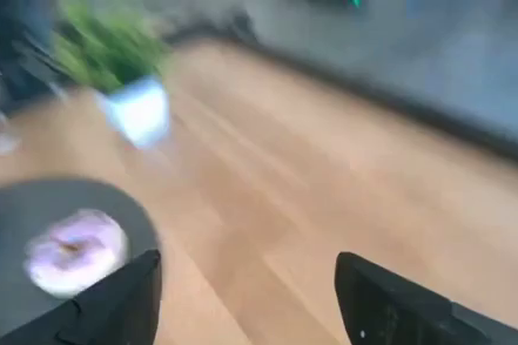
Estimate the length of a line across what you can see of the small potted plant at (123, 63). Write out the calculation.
Real size ≈ 8.9 cm
Opposite edges: (94, 88), (155, 36)
Size in the image = sqrt((155 - 94)^2 + (88 - 36)^2) = 80 px
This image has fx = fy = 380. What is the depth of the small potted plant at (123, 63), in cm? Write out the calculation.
Distance = focal length * real size / size in the image = 380 * 8.9 / 80 = 42.3 cm
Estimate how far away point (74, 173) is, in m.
0.45
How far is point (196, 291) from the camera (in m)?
0.30
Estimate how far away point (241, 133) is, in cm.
45.5
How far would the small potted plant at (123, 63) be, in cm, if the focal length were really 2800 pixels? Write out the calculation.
Distance = focal length * real size / size in the image = 2800 * 8.9 / 80 = 311.5 cm
